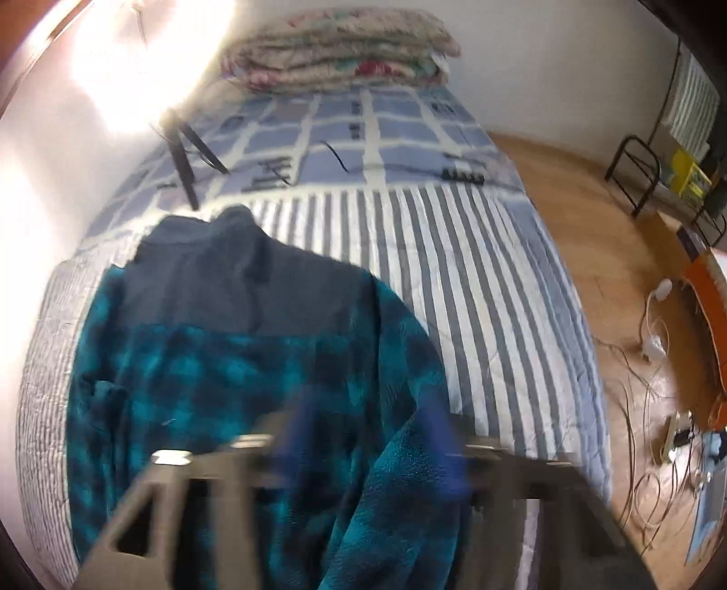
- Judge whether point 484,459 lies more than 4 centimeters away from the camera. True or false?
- true
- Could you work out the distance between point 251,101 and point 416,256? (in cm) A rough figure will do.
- Around 85 centimeters.
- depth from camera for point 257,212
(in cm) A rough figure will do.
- Close to 35 centimeters.
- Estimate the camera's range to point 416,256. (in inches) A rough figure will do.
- It's about 12 inches away.
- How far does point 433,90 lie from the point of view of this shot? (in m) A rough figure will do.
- Depth: 0.66 meters.
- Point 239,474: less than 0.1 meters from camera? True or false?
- true
